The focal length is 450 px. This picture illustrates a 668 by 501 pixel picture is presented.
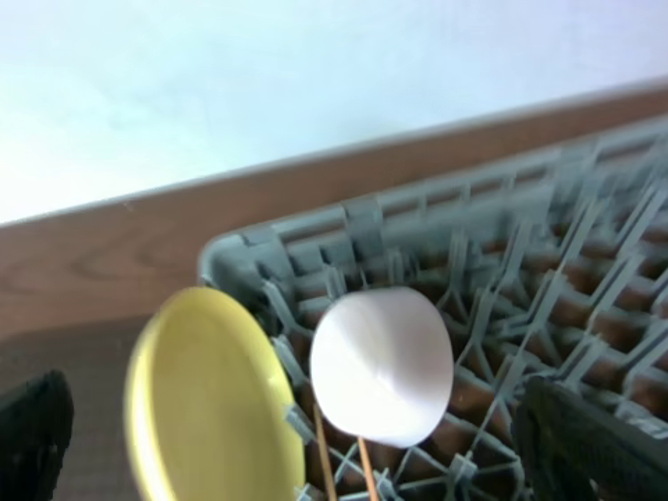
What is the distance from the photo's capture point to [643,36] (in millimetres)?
501

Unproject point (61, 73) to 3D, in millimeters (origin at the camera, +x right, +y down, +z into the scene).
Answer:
(-284, -186, 443)

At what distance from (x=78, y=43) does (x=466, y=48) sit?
1.297 ft

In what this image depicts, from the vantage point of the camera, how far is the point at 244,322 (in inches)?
14.35

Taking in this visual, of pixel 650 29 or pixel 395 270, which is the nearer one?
pixel 395 270

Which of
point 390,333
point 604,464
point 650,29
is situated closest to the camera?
point 604,464

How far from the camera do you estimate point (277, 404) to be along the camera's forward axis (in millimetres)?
375

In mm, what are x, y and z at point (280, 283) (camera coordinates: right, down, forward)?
(-55, 33, 458)

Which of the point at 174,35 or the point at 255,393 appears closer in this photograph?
the point at 255,393

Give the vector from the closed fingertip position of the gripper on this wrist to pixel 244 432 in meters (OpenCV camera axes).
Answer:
(-0.056, 0.098, 0.230)

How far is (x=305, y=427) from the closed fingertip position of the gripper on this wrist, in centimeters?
30.5

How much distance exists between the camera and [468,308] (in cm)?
42.3

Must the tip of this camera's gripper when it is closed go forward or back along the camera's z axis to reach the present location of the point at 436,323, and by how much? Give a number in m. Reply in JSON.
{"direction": "forward", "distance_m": 0.223}

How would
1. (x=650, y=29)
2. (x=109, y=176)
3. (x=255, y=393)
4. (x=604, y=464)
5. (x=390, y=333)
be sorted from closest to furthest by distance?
(x=604, y=464)
(x=390, y=333)
(x=255, y=393)
(x=650, y=29)
(x=109, y=176)

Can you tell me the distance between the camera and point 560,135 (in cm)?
53.7

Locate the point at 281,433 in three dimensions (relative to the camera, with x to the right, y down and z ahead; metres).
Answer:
(-0.043, 0.149, 0.364)

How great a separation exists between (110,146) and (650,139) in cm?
55.5

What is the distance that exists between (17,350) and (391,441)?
17.14 inches

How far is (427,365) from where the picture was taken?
0.302 m

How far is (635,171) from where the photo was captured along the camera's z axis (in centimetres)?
43.1

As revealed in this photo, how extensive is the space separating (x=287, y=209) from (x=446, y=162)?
19.4cm

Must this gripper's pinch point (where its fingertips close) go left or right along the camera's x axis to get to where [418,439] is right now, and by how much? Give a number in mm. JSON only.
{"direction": "right", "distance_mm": 66}

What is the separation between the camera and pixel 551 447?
3.42 inches

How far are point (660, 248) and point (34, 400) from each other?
488mm

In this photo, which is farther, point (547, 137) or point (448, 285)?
point (547, 137)

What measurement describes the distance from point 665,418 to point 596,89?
14.48 inches

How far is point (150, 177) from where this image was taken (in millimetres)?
571
